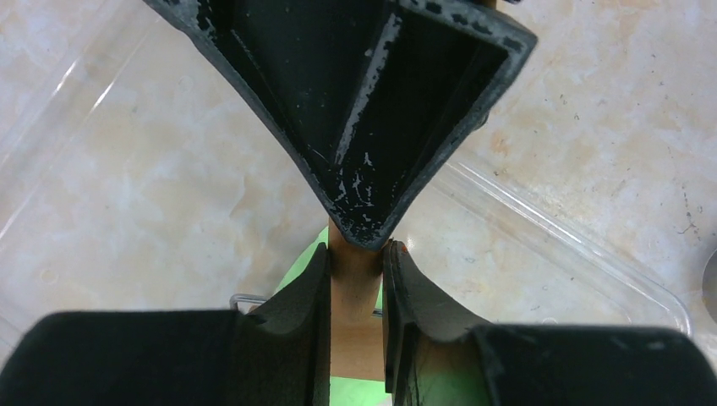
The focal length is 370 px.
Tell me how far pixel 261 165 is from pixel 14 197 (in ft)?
0.522

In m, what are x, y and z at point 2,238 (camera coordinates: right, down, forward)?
(-0.227, 0.023, 0.226)

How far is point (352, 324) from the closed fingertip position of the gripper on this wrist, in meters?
0.035

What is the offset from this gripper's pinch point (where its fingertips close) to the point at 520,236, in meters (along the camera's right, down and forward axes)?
(0.092, 0.001, 0.067)

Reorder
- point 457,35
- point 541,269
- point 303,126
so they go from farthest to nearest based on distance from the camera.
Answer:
point 541,269
point 303,126
point 457,35

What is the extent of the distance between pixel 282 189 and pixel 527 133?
15.2cm

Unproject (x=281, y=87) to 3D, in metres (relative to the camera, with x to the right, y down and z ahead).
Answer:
(-0.020, -0.028, 0.088)

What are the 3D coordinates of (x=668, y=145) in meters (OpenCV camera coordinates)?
(0.183, -0.034, 0.217)

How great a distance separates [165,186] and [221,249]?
0.053 m

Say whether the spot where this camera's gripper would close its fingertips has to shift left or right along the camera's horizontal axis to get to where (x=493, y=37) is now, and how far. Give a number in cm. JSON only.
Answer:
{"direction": "right", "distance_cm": 2.3}

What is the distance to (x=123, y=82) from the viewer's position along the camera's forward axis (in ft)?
0.760

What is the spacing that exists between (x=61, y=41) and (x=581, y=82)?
33.2 centimetres

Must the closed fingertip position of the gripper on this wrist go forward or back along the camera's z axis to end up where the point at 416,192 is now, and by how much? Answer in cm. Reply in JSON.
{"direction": "back", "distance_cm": 5.0}

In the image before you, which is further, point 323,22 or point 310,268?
point 310,268

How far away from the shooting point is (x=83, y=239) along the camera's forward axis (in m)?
0.225

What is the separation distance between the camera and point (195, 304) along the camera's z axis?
0.720 feet

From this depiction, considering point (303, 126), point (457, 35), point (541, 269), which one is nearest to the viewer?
point (457, 35)

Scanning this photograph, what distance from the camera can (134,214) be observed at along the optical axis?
22.5 cm

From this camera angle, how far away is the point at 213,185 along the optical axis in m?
0.224

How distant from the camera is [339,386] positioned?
201 millimetres

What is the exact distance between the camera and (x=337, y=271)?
0.139 m

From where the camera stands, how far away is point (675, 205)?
0.703 ft

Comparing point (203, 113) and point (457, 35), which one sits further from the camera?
point (203, 113)

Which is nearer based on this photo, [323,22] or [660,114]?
[323,22]

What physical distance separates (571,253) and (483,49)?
0.605ft

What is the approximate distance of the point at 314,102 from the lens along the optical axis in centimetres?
8.9

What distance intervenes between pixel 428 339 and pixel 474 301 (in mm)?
167
